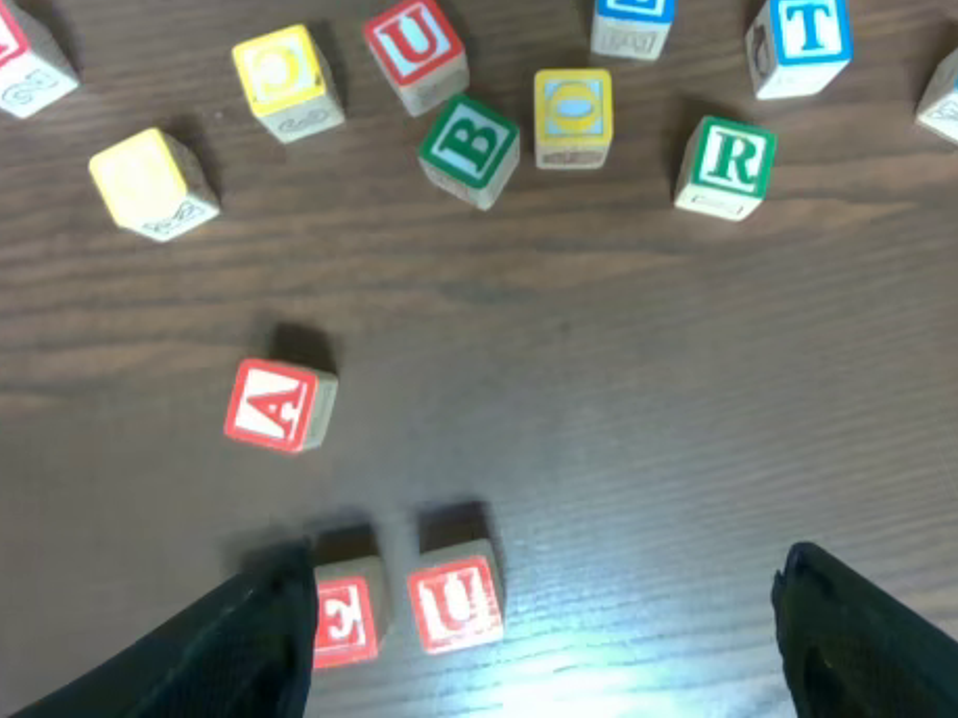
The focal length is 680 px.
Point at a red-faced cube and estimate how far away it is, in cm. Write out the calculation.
Pixel: (282, 395)
Edge pixels: (232, 394), (329, 418)
Size in the image = √((329 − 232)² + (418 − 394)²) = 100 px
Actual size ≈ 3.7 cm
Depth = focal length × actual size ÷ size in the image = 680 × 3.7 ÷ 100 = 25.2 cm
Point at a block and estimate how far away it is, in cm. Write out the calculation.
Pixel: (418, 51)
Edge pixels: (386, 74), (454, 33)
Size in the image = √((454 − 386)² + (74 − 33)²) = 79 px
Actual size ≈ 3.1 cm
Depth = focal length × actual size ÷ size in the image = 680 × 3.1 ÷ 79 = 26.7 cm
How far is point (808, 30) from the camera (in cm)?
26.5
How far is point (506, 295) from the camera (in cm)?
28.8
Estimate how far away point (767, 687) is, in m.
0.28
